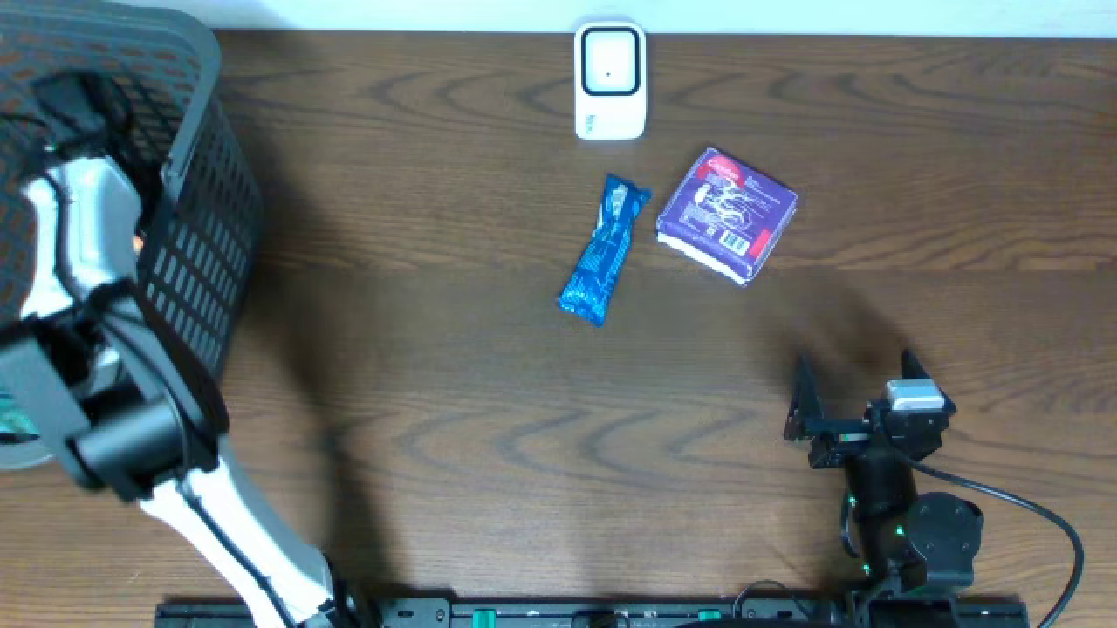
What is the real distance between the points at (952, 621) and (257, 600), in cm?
55.3
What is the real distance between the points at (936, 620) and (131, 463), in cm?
61.1
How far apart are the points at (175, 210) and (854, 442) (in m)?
0.710
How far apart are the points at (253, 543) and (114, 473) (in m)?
0.123
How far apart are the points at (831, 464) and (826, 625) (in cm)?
14.4
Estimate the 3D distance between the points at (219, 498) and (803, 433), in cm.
48.6
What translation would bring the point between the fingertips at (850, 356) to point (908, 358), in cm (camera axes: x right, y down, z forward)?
4.9, 0.1, -1.5
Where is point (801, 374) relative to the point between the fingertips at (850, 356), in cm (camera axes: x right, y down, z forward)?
-5.3, 1.5, -2.1
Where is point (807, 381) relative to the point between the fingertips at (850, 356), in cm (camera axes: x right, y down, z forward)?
-5.1, 2.1, -3.0
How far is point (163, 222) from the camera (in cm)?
83.0
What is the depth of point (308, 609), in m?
0.659
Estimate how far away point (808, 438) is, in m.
0.730
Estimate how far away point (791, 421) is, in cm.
75.4
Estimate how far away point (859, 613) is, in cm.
64.7
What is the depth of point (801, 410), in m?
0.707
